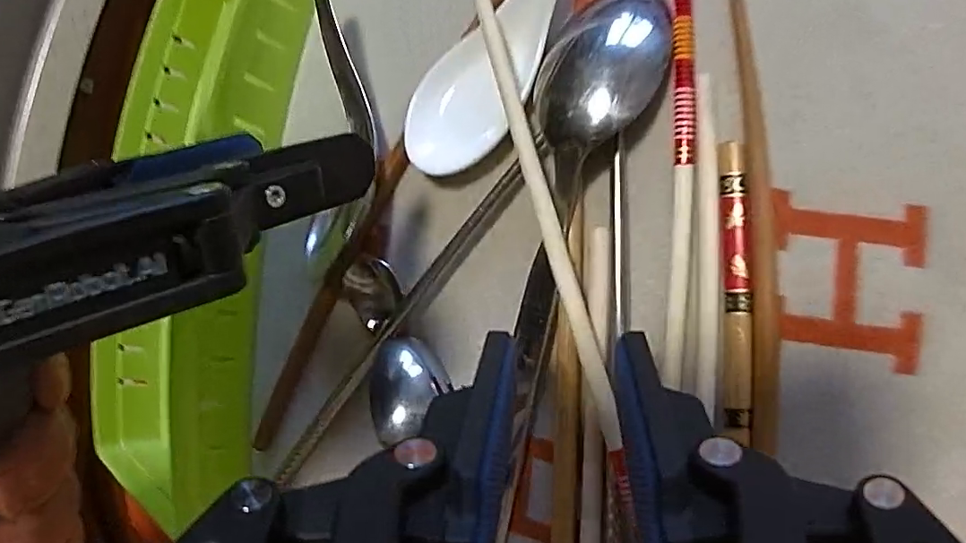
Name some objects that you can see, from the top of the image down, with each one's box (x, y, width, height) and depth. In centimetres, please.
- chopstick: [719, 142, 35, 303]; 13.3 cm
- metal spoon: [341, 253, 62, 84]; 18.0 cm

